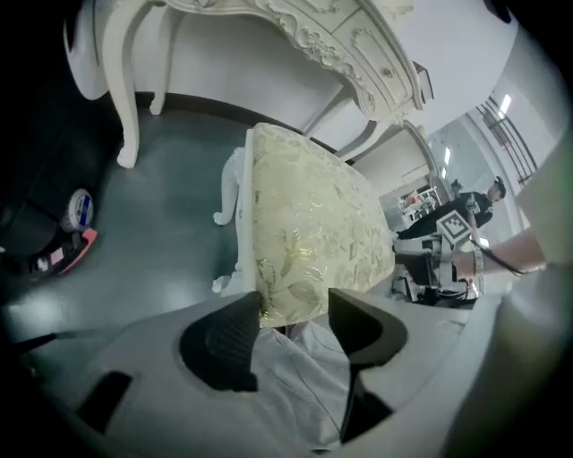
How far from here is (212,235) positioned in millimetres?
438

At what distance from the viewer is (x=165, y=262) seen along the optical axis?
0.324 metres

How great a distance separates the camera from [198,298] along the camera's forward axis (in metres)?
0.346

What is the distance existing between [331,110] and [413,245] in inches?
34.62

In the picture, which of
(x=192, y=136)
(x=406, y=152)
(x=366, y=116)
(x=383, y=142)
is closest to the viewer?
(x=366, y=116)

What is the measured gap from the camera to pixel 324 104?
2.246 feet

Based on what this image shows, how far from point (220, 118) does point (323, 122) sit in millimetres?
643

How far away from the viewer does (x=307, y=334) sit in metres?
0.440

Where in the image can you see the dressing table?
(340,46)

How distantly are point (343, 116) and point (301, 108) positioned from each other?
32.9cm

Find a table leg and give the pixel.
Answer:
(122, 98)

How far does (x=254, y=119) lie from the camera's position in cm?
70.6

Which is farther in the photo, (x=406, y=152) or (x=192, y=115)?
(x=406, y=152)

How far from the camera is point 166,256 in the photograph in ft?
1.092

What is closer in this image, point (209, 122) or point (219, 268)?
point (219, 268)

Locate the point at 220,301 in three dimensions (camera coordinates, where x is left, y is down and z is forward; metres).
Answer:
(0.038, 0.041, 0.064)

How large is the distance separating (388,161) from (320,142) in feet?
1.877

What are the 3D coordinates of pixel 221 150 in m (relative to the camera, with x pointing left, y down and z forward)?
(0.326, -0.373, 0.563)

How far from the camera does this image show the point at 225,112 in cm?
60.1
